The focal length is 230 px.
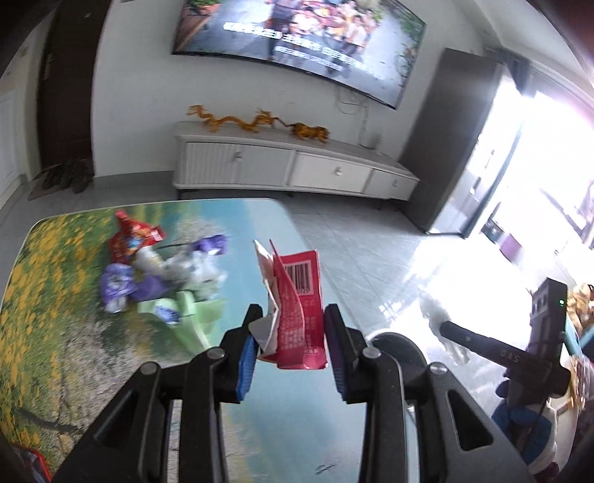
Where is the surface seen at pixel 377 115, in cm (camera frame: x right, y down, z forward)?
(65.9, -105.6, 147.9)

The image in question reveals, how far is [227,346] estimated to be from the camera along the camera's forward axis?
0.281ft

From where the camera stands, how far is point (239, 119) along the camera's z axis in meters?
1.10

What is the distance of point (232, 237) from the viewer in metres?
0.37

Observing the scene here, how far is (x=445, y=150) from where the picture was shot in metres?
1.44

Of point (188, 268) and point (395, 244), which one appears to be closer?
point (188, 268)

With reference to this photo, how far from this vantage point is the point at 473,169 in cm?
137.3

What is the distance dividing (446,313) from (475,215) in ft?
8.64

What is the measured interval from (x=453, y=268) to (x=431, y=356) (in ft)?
3.33

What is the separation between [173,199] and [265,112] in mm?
724

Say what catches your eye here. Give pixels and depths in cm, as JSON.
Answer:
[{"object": "red barcoded packet", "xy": [301, 316], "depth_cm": 10.7}]

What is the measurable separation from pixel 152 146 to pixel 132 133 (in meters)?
0.16

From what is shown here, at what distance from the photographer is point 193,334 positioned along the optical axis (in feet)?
0.69

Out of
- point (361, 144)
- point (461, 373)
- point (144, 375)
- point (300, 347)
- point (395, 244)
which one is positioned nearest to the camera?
point (144, 375)

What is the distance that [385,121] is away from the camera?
1544mm

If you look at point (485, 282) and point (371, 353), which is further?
point (485, 282)

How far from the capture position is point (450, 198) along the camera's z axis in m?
1.52

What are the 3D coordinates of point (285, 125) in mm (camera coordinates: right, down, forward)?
(-49, -744, 1216)
